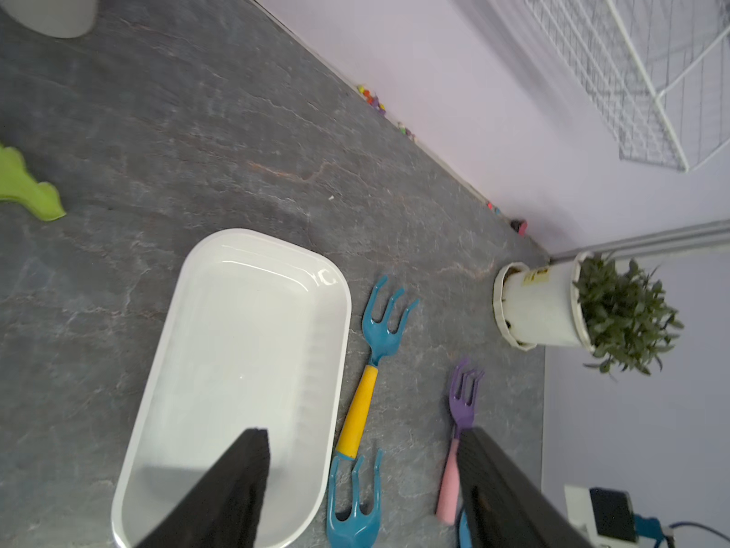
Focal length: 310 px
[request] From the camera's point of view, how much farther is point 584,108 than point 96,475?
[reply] Approx. 21.3 centimeters.
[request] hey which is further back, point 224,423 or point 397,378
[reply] Point 397,378.
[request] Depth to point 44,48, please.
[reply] Approx. 25.8 centimeters.
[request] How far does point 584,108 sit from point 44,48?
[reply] Approx. 63.5 centimeters.
